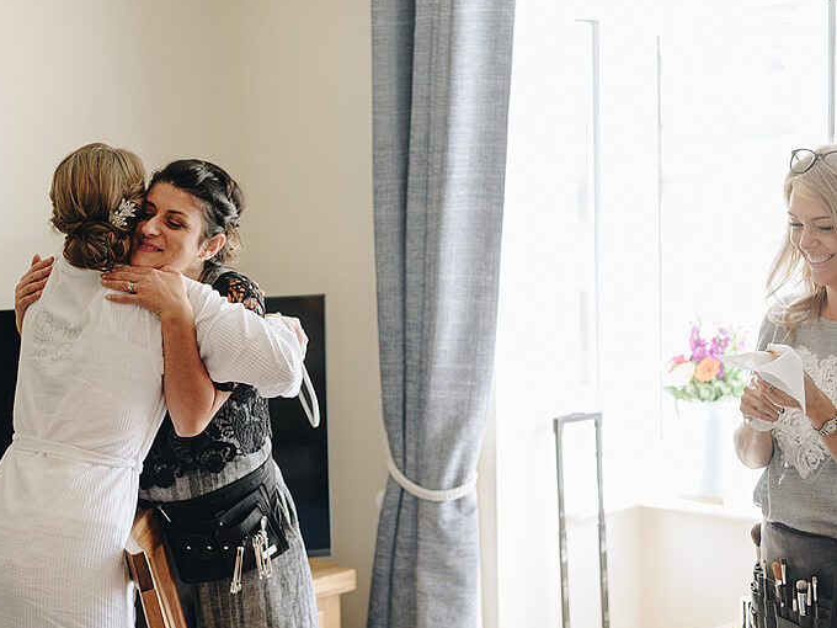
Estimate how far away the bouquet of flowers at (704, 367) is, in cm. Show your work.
Edges: (698, 322), (698, 403)
Physical size ≈ 22.4 cm
Apparent size = 403 - 322 = 81 px
Focal length ≈ 1160 px
Distance = focal length · physical size / apparent size = 1160 · 22.4 / 81 = 320.8 cm
